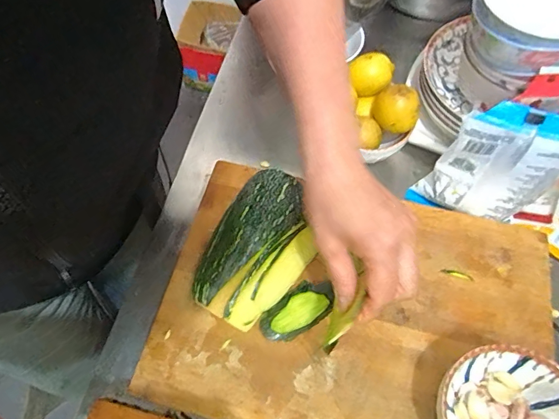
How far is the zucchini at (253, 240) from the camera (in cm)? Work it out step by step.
Edges: (300, 182), (209, 311)
True span ≈ 15.4 cm
Apparent span = √((300 - 209)² + (311 - 182)²) = 158 px
Focal length ≈ 410 px
Depth = focal length × true span / apparent span = 410 × 15.4 / 158 = 40.0 cm
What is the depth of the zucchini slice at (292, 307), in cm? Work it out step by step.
Edges: (264, 336), (331, 285)
True span ≈ 8.2 cm
Apparent span = √((331 - 264)² + (336 - 285)²) = 84 px
Depth = focal length × true span / apparent span = 410 × 8.2 / 84 = 40.0 cm
